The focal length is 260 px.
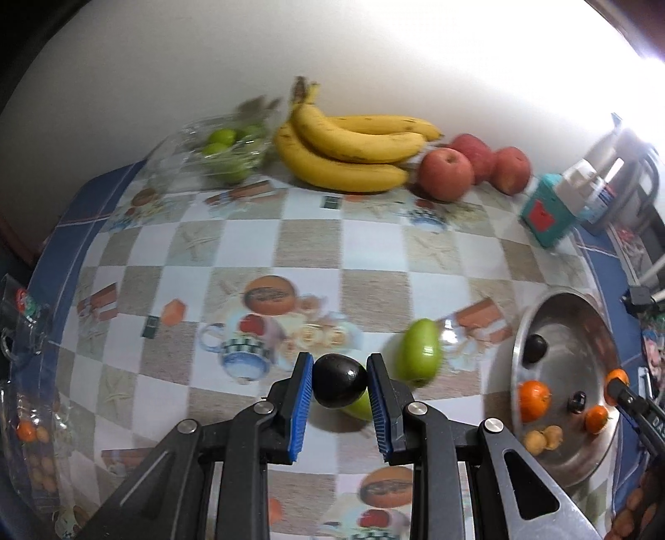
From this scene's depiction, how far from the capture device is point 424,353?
179 mm

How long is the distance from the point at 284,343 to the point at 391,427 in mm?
157

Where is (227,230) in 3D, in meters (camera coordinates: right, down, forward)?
(-0.123, -0.069, 0.261)

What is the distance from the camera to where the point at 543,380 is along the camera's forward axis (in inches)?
7.72

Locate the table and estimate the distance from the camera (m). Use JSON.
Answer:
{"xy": [374, 245], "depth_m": 0.255}

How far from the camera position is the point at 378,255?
25.1 cm

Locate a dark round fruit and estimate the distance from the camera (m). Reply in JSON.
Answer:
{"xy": [339, 386], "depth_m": 0.110}

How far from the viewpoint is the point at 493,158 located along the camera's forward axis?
28.6 centimetres

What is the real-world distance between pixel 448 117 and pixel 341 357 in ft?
1.318

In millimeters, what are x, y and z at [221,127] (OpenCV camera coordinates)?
(-183, -262, 312)

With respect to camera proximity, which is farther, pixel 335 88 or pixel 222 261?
pixel 335 88

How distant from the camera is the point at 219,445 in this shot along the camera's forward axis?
0.199 feet

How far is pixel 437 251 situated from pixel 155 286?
31.1cm

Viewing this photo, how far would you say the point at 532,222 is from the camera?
28.2cm

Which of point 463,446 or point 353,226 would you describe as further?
point 353,226

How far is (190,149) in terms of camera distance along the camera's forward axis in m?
0.316

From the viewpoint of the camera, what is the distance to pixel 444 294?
23.6 cm

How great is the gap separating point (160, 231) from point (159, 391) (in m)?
0.194

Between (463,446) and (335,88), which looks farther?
(335,88)
